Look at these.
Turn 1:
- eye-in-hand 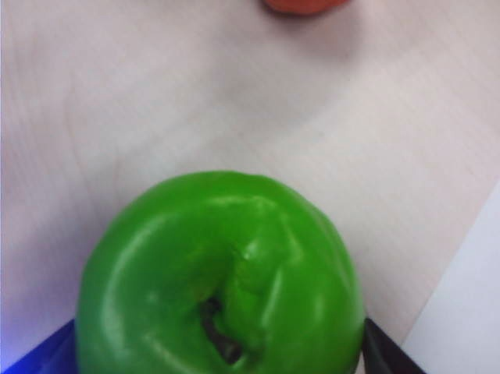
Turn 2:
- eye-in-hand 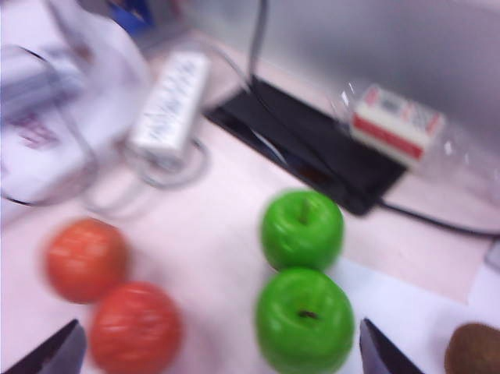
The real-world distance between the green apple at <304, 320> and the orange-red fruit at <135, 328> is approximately 12 cm.
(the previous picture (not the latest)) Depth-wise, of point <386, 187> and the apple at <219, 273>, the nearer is the apple at <219, 273>.
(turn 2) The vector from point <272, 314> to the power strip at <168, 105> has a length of 30 cm.
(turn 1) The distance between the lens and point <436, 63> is 17 cm.
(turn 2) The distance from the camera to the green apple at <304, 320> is 25 cm.
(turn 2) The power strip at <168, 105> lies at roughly 45 cm from the camera.
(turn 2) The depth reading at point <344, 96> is 50 cm.
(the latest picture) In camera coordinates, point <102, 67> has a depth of 48 cm.
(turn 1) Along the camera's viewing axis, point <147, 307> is 8 cm out.
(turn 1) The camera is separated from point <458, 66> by 17 cm.
